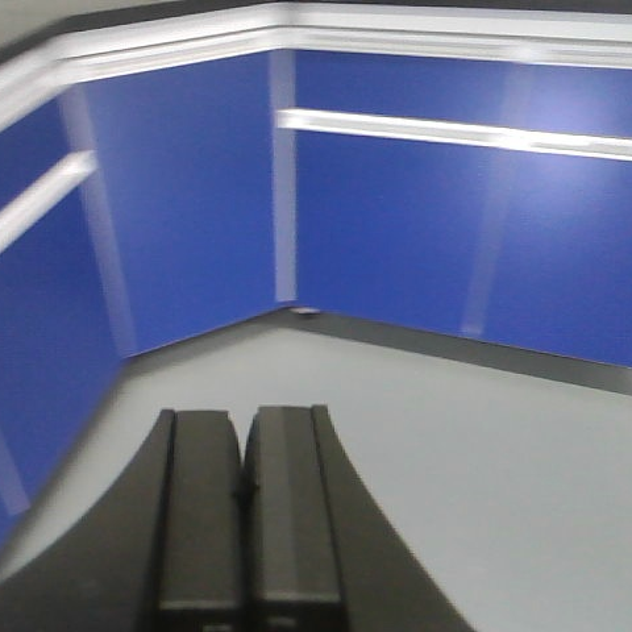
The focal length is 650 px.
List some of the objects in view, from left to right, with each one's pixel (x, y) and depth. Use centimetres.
1. blue cabinet: [184, 153]; 114.2 cm
2. blue cabinet: [389, 229]; 125.4 cm

